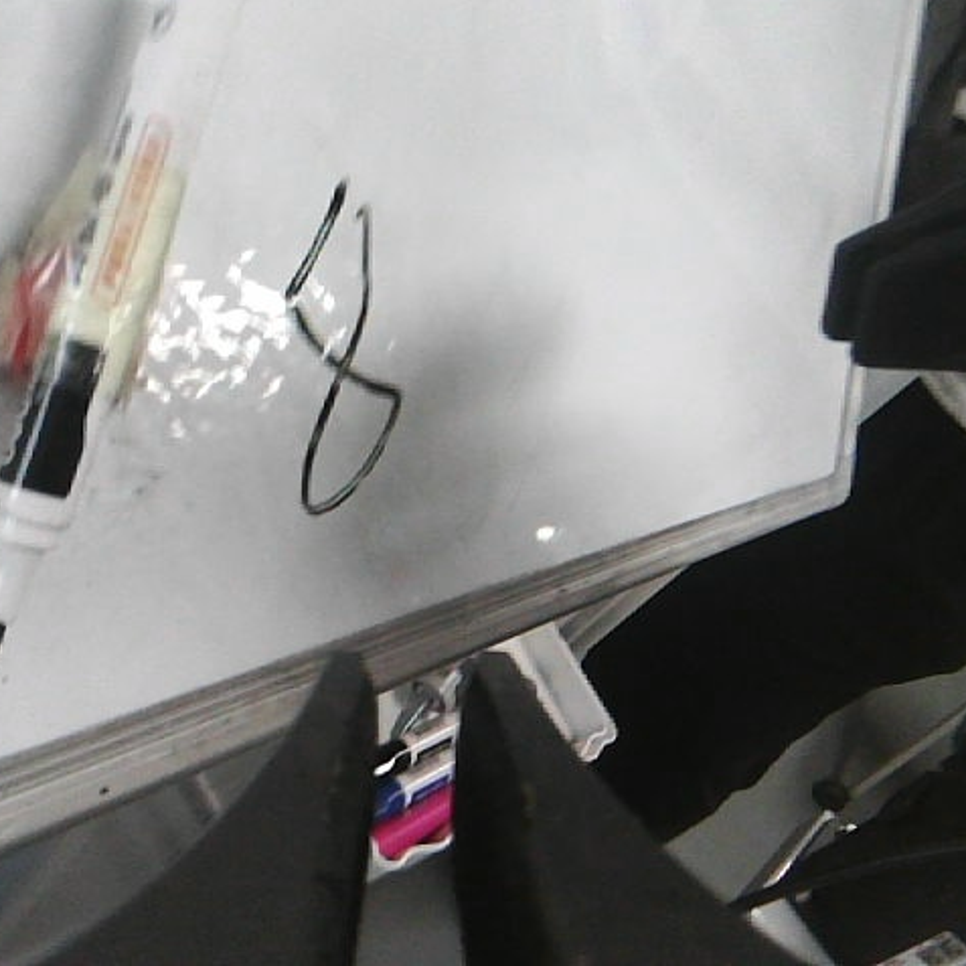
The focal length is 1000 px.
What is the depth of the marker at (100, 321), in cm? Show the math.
Actual size ≈ 1.9 cm
Edge pixels: (51, 308), (143, 334)
Size in pixels = √((143 − 51)² + (334 − 308)²) = 96 px
Depth = focal length × actual size ÷ size in pixels = 1000 × 1.9 ÷ 96 = 19.8 cm
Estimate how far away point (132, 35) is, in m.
0.207
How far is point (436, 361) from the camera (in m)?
0.305
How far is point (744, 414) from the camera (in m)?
0.498
